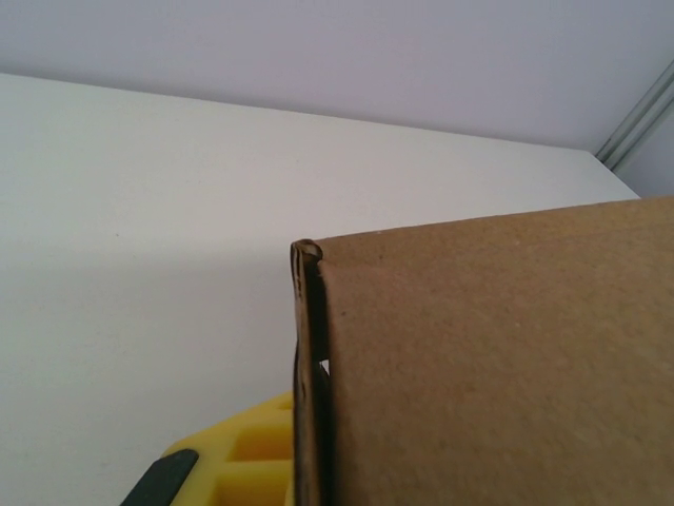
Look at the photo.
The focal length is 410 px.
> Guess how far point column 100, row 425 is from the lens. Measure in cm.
20.9 cm.
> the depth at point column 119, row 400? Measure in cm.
22.0 cm.
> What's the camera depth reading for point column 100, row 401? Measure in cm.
21.7 cm.
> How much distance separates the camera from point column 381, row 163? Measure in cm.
47.4 cm.
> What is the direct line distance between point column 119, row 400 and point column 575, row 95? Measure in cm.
66.9 cm.
